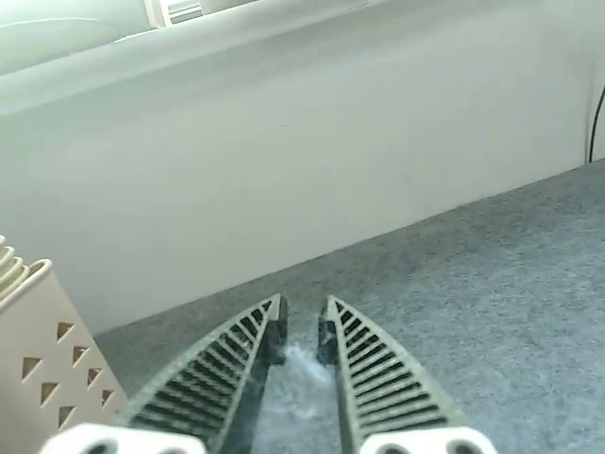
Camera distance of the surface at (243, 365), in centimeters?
10
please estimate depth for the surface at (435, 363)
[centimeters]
30
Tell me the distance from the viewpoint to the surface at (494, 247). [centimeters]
42
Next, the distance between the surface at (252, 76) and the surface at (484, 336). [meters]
0.31
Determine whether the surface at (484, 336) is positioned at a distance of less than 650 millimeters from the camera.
yes
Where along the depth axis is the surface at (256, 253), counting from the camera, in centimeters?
49
